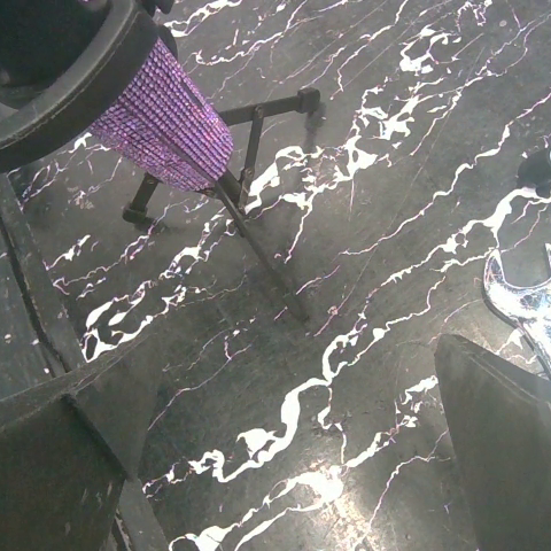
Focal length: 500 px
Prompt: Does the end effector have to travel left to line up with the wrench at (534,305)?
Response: No

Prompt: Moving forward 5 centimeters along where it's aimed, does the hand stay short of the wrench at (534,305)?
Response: Yes

